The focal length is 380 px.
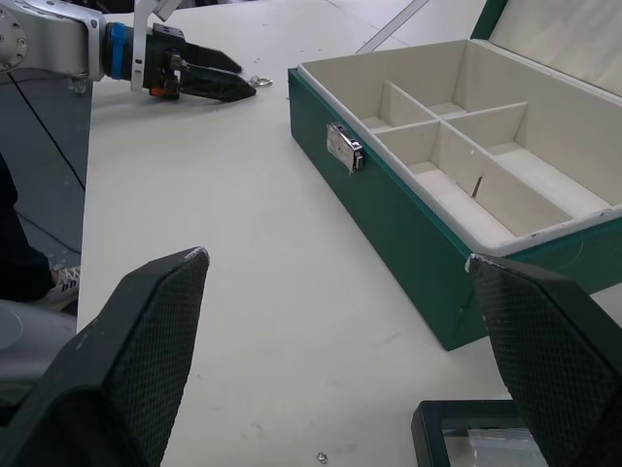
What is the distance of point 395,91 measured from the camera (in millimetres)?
314

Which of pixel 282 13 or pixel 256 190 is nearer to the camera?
pixel 256 190

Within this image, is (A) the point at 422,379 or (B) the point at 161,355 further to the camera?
(A) the point at 422,379

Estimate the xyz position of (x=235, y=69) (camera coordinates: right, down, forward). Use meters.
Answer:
(-0.082, -0.183, 0.419)

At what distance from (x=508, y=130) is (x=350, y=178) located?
153mm

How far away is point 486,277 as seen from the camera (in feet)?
0.305

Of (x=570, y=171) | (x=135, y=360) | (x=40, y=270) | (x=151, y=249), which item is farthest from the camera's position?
(x=40, y=270)

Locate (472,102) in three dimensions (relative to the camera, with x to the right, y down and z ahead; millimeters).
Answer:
(148, -119, 339)

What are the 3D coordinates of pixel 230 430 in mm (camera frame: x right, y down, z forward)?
(-32, 81, 155)

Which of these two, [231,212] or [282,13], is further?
[282,13]

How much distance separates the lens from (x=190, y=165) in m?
0.296

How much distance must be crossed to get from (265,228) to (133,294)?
0.175 m

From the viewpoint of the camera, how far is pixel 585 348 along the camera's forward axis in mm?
61

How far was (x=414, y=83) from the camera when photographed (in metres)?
0.332

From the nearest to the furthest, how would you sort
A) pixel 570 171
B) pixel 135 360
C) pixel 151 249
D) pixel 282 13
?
1. pixel 135 360
2. pixel 151 249
3. pixel 570 171
4. pixel 282 13

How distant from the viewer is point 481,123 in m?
0.281

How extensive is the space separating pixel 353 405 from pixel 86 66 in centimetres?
37.1

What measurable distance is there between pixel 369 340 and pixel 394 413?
0.035 meters

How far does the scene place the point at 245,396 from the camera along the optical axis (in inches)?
6.51

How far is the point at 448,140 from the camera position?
266 millimetres

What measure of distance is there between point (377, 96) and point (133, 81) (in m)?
0.228

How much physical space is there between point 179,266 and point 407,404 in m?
0.125

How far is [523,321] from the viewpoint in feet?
0.255
